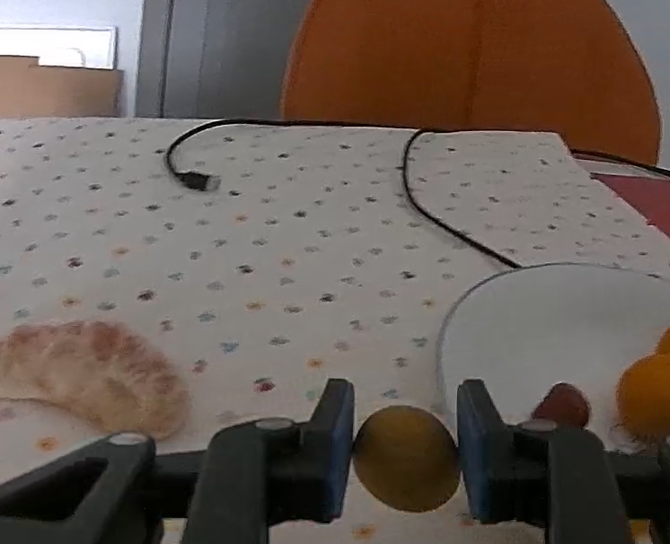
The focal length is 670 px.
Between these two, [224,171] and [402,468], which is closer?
[402,468]

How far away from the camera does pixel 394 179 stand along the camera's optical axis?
48.5cm

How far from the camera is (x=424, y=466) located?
0.129 meters

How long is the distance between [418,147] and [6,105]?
1352mm

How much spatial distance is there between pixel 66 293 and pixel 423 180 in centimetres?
27.3

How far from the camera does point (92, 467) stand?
0.304ft

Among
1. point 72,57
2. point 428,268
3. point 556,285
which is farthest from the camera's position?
point 72,57

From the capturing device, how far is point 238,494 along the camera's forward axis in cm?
8.4

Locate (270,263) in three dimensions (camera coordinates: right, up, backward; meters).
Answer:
(-0.035, 0.004, -0.358)

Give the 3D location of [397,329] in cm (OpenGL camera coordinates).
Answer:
(3.0, -2.8, -32.5)

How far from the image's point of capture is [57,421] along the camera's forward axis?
0.241 m

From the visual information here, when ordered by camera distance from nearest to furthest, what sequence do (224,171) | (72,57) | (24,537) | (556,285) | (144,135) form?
(24,537) < (556,285) < (224,171) < (144,135) < (72,57)

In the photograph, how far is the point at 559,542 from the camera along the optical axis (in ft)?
0.225

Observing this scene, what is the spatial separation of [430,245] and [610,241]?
5.78 inches

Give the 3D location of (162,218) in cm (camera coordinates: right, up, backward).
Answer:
(-10.2, 3.0, -38.2)

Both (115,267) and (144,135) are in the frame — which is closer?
(115,267)

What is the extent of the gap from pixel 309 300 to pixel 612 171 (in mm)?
398

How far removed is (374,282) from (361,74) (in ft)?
1.298

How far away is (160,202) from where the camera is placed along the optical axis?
0.398m

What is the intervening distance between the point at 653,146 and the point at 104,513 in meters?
0.830

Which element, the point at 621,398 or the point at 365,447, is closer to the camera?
the point at 365,447

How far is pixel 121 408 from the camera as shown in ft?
0.791

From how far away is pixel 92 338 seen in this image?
259mm
